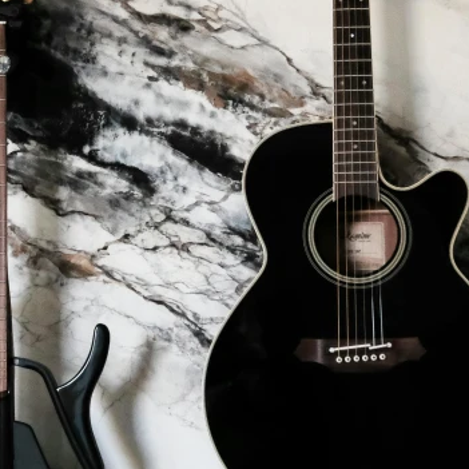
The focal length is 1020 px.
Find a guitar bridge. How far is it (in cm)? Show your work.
Position in the image: (360, 353)
Edge pixels: (295, 354), (424, 353)
Apparent span = sqrt((424 - 295)^2 + (354 - 353)^2) = 129 px
Actual span: about 16.5 cm
Distance = focal length * actual span / apparent span = 1020 * 16.5 / 129 = 130.5 cm
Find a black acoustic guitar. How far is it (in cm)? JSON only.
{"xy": [356, 283], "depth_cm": 132.5}
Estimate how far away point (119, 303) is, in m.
1.449
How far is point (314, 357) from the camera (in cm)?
131.7
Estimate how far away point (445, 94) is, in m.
1.485
